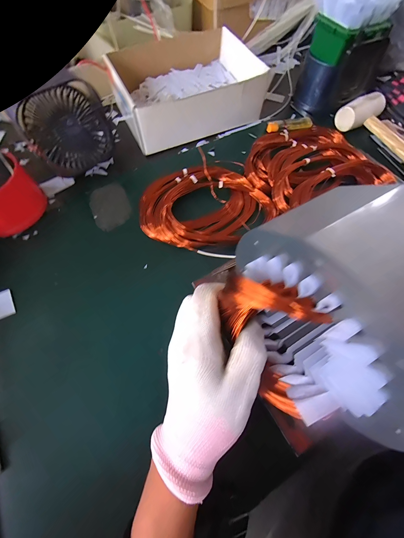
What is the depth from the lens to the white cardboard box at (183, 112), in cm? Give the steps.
Edge pixels: (120, 112), (268, 66)
Actual size across the view ~ 28.6 cm
Size in pixels = sqrt((268 - 120)**2 + (112 - 66)**2) = 155 px
Focal length ~ 220 px
Depth = focal length * actual size / size in pixels = 220 * 28.6 / 155 = 40.6 cm
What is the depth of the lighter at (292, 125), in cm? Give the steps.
Edge pixels: (266, 129), (312, 122)
Actual size across the view ~ 8.9 cm
Size in pixels = sqrt((312 - 266)**2 + (129 - 122)**2) = 47 px
Depth = focal length * actual size / size in pixels = 220 * 8.9 / 47 = 41.7 cm
